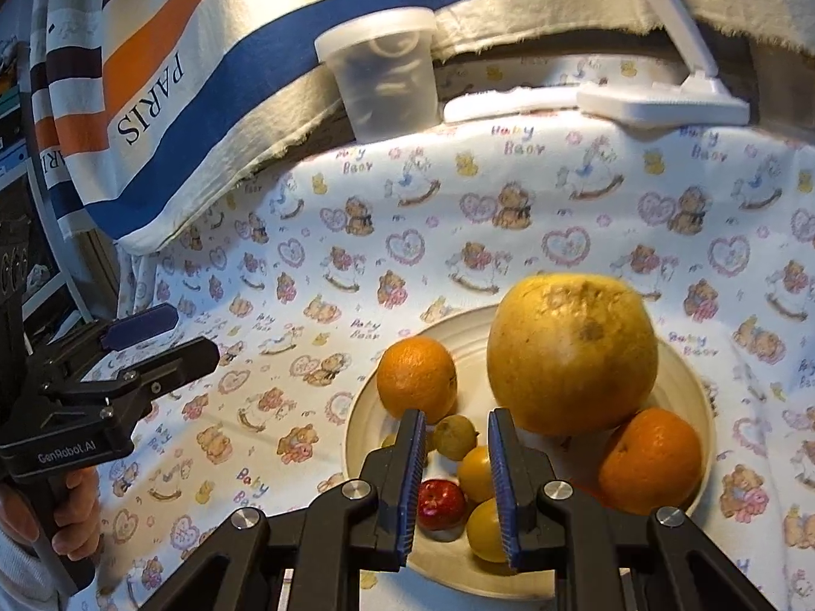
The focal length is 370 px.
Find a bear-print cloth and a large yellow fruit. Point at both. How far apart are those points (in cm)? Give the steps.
Bear-print cloth: pixel (767, 252), depth ≈ 20.2 cm
Large yellow fruit: pixel (572, 345), depth ≈ 14.0 cm
Difference across the image ≈ 19.7 cm
Depth difference = 20.2 − 14.0 = 6.2 cm
Distance = √(difference across the image² + depth difference²) = √(19.7² + 6.2²) = 20.7 cm
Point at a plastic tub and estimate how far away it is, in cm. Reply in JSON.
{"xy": [378, 56], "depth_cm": 22.3}
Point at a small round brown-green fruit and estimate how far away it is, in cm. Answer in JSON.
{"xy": [455, 435], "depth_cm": 17.9}
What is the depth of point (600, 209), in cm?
23.9
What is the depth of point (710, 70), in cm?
18.4
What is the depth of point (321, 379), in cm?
26.7
